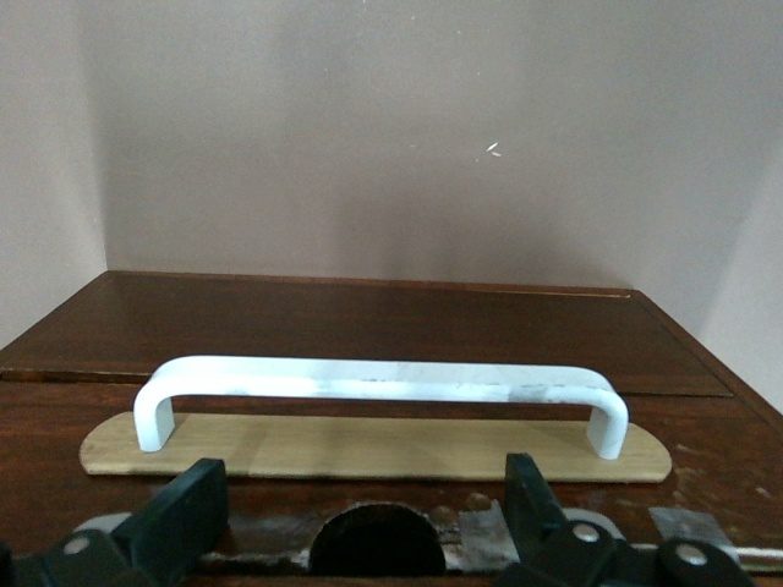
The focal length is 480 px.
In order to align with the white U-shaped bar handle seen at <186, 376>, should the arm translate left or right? left
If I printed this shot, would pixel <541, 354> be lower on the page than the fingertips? no
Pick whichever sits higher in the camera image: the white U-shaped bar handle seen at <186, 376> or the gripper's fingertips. the white U-shaped bar handle seen at <186, 376>
